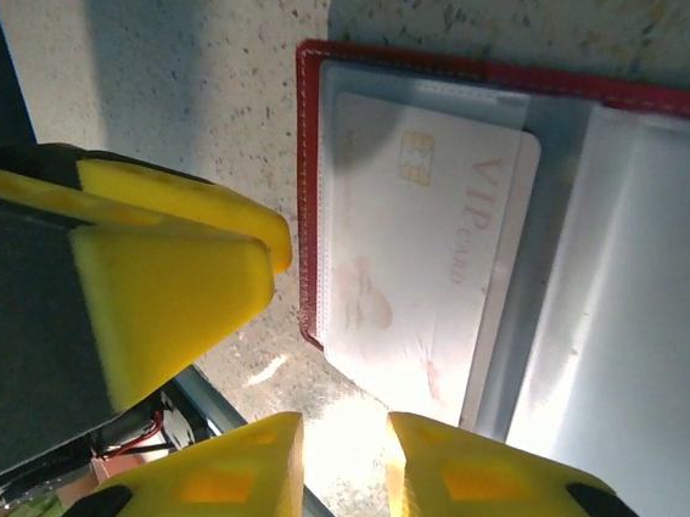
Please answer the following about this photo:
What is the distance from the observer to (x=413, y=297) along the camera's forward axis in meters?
0.120

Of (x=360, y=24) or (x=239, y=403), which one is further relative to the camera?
(x=239, y=403)

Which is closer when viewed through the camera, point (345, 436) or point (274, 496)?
point (274, 496)

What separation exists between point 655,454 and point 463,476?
4.5 centimetres

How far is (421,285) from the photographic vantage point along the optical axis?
117 mm

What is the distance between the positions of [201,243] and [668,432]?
9.2cm

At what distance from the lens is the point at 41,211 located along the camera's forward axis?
0.265 feet

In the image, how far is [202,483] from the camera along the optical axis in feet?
0.230

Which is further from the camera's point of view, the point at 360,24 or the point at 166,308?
the point at 360,24

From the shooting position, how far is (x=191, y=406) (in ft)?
1.200

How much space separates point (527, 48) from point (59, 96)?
0.398 metres

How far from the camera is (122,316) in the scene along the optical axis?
82 mm

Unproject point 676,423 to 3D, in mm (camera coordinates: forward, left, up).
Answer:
(84, -58, -29)

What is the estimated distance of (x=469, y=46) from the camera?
0.101 meters

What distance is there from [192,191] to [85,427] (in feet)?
0.216

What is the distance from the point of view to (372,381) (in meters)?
0.144

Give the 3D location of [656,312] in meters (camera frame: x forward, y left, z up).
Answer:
(0.081, -0.053, -0.009)
